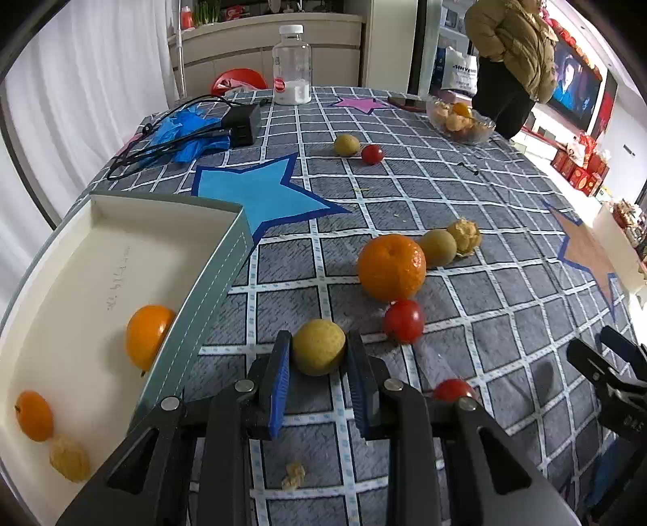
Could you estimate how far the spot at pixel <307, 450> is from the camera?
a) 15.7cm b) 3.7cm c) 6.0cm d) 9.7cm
d

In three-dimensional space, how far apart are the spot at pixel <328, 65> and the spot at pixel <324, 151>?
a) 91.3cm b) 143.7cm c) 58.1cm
b

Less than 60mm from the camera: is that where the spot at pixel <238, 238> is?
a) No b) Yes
a

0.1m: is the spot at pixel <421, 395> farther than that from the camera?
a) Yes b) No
b

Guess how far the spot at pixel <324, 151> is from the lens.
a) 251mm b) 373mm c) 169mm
a

